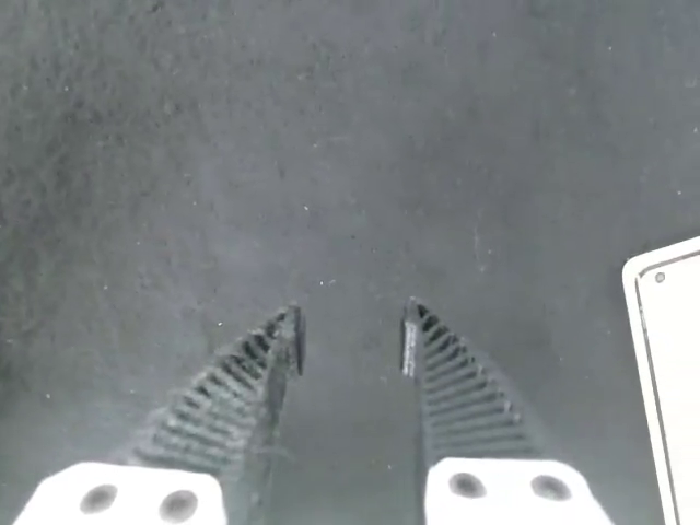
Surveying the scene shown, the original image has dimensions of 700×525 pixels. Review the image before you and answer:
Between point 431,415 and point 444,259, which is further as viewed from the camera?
point 444,259

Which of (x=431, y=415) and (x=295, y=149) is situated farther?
(x=295, y=149)

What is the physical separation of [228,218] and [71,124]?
69 mm

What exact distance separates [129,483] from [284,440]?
0.493ft

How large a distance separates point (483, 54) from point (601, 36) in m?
0.050

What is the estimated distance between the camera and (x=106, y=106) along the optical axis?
0.638 feet

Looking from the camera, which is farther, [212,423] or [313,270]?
[313,270]

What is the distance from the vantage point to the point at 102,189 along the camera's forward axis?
198 mm

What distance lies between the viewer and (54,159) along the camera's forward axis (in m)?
0.195

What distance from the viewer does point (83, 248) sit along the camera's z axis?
20.1 cm

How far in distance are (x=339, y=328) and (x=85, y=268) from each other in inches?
4.20

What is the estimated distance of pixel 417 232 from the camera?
21.1cm

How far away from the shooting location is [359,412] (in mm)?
220

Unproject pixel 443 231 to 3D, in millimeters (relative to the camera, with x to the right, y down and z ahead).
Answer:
(42, -11, 212)

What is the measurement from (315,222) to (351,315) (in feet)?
0.141

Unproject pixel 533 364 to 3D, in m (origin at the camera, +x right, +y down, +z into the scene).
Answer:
(0.085, 0.049, 0.224)

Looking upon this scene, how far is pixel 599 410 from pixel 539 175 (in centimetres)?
11.3

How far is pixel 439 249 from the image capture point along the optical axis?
0.698 feet

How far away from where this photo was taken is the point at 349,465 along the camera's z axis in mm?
223

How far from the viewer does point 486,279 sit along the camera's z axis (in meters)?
0.216

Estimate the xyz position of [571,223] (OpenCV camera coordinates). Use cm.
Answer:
(9.9, -1.4, 21.7)
